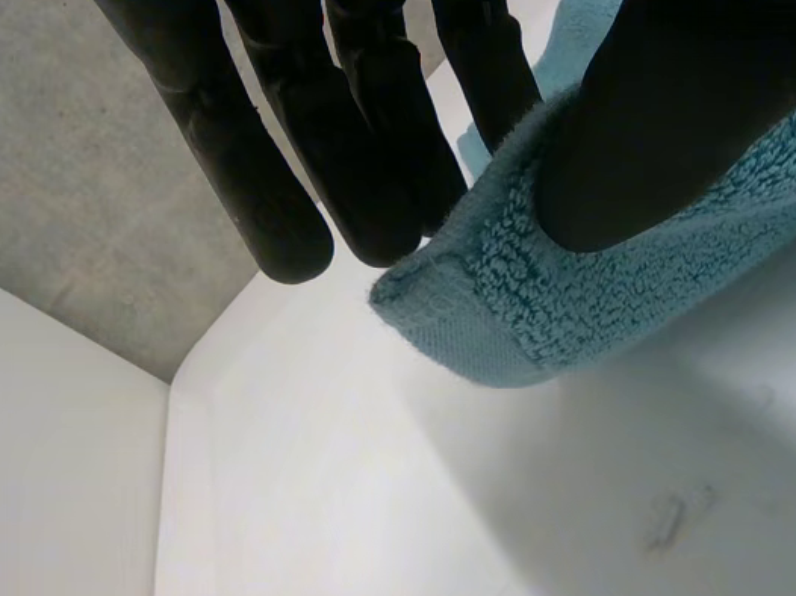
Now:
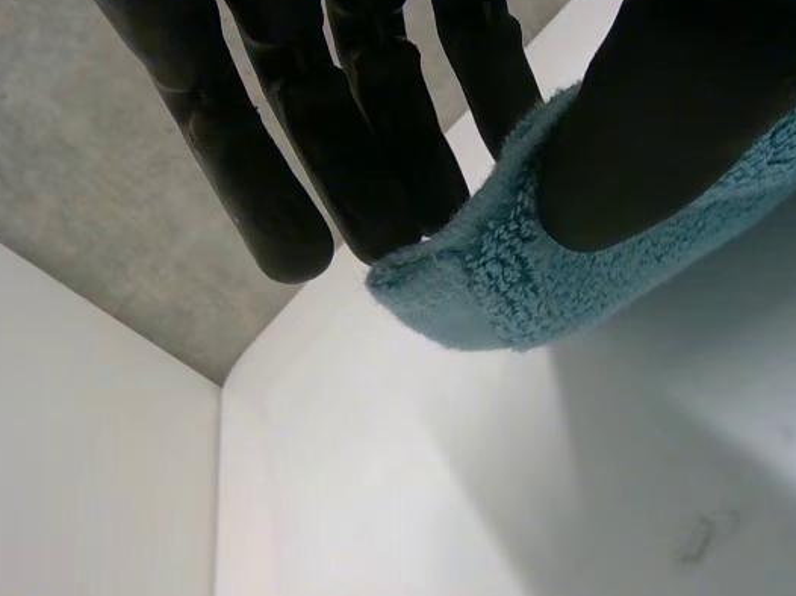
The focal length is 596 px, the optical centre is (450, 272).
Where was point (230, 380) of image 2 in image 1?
[179, 377]
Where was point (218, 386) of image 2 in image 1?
[166, 384]
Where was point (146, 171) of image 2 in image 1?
[75, 155]
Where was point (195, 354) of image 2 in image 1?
[141, 351]
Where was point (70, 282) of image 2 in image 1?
out of view
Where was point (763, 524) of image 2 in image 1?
[742, 500]
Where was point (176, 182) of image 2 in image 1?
[110, 166]
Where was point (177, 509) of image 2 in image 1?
[112, 516]
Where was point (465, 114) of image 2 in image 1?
hidden
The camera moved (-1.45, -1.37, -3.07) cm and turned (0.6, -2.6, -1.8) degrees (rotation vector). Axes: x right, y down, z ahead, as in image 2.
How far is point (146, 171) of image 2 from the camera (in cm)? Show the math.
In image 1: (75, 155)
Lens distortion: small
With the camera's turn undone = (75, 155) rotated by (-0.6, 2.6, 1.8) degrees = (116, 154)
Disparity in x = 116 − 146 = -30 px
Pixels from centre = 116 − 450 = -334 px
Depth = (focal length × move right − pixels from centre × move ahead) ÷ disparity = (596 × (-1.45) − (-334) × (-3.07)) ÷ (-30) = (-864.2 − 1025.38) ÷ (-30) = -1889.58 ÷ (-30) = 63.0 cm
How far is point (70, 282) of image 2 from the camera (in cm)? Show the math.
In image 1: out of view, so can't triangulate
Depth by eye ≈ 63.4 cm
